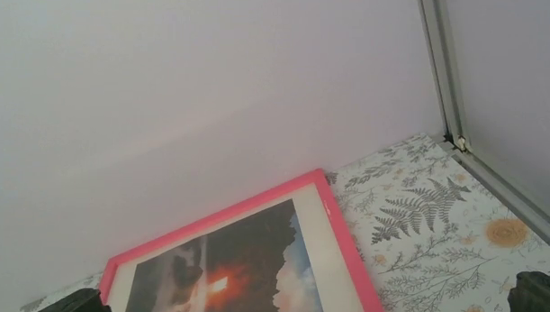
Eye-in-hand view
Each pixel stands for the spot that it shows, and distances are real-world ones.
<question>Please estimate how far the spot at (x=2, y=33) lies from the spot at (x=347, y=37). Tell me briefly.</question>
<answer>Around 480 mm, point to point.</answer>
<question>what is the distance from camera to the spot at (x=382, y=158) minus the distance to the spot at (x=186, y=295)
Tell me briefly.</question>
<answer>96 mm, approximately.</answer>
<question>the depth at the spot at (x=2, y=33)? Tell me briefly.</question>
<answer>530 mm, roughly.</answer>
